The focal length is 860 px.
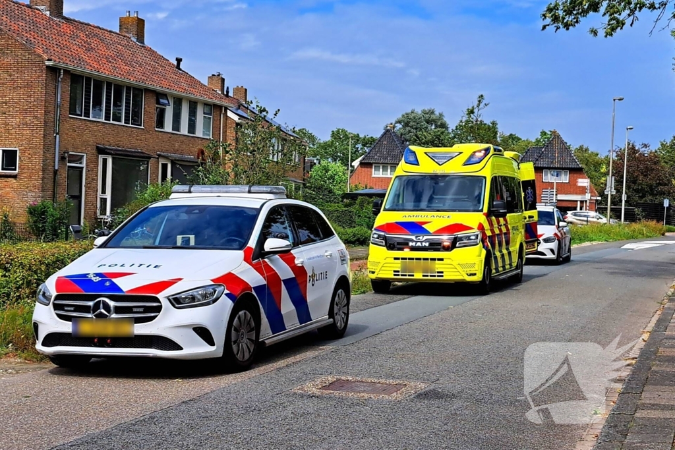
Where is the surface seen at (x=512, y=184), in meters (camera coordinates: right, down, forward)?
(3.60, -0.83, 17.77)

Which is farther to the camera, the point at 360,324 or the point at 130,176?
the point at 130,176

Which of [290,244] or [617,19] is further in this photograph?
[617,19]

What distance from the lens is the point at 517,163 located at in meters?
19.0

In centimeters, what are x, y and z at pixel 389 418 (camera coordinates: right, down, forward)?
(38, 140, 623)

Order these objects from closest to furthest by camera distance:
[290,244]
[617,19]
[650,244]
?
[290,244]
[617,19]
[650,244]

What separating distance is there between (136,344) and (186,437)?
6.05 feet

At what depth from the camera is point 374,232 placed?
15.3 meters

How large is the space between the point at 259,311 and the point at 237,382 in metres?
0.88

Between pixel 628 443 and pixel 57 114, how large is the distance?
27257 mm

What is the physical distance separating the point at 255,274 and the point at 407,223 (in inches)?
288

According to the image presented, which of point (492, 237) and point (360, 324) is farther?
point (492, 237)

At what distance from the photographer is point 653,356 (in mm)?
8656

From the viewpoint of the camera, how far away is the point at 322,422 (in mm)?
6070

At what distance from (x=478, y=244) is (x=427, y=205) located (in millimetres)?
1228

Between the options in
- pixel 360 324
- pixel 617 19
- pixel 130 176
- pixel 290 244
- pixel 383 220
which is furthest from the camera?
pixel 130 176

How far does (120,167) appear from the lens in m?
32.6

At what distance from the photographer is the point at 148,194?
999 inches

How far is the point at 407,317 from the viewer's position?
40.0ft

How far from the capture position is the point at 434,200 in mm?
15562

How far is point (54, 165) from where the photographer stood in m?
29.5

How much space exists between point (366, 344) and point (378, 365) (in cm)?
133

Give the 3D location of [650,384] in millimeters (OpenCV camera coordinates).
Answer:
(2613, 1330, 7207)
